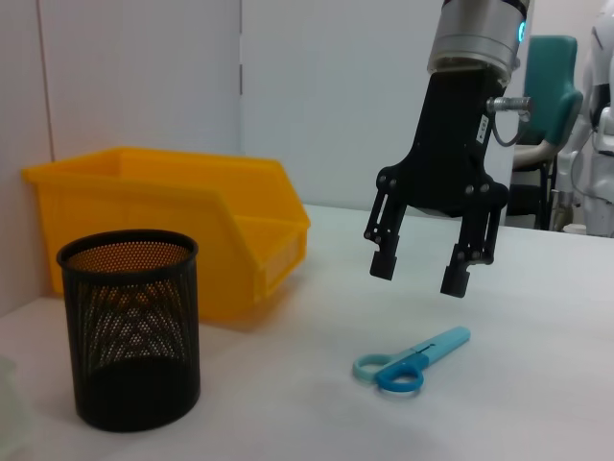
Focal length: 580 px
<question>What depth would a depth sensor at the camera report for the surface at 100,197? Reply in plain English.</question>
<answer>The surface at 100,197 lies at roughly 48.7 cm from the camera.</answer>
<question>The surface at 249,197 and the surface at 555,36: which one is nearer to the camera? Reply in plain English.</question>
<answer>In this photo, of the surface at 249,197 and the surface at 555,36, the one closer to the camera is the surface at 249,197.</answer>
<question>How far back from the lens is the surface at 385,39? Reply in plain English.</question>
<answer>The z-distance from the camera to the surface at 385,39 is 80.3 cm.</answer>
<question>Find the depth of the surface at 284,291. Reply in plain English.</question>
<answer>The surface at 284,291 is at a depth of 56.7 cm.</answer>
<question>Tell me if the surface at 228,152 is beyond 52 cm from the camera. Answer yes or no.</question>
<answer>Yes</answer>
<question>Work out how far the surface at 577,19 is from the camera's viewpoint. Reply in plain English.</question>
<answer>The photo places the surface at 577,19 at a depth of 224.4 cm.</answer>
